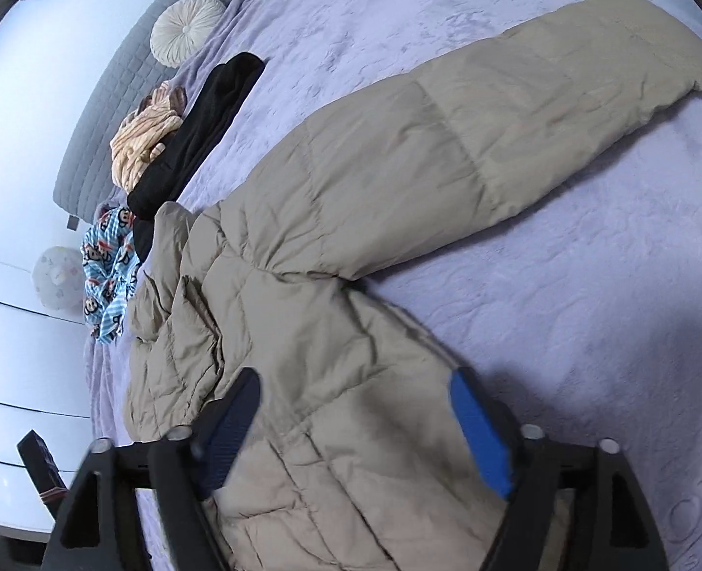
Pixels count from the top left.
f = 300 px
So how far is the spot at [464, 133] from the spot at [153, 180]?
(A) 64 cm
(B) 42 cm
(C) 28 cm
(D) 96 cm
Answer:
A
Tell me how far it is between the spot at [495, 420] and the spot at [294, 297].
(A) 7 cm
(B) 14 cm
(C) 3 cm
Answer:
B
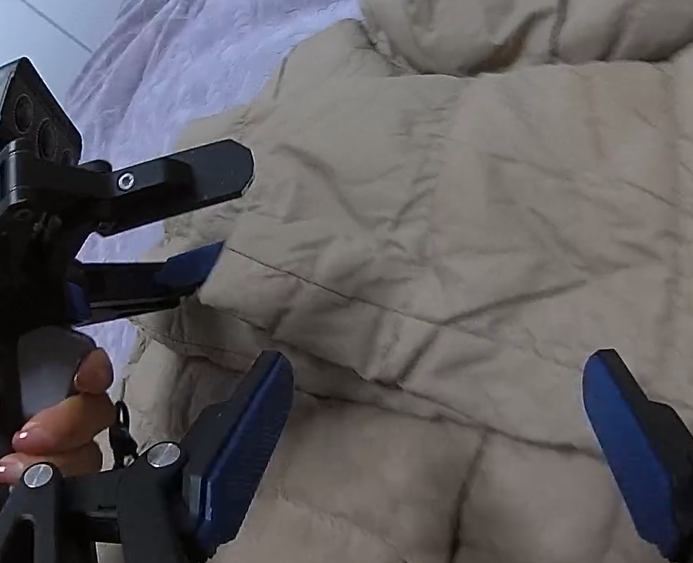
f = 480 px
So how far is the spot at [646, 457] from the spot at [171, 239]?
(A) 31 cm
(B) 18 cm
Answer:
A
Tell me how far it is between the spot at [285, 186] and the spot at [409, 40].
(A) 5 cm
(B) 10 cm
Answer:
B
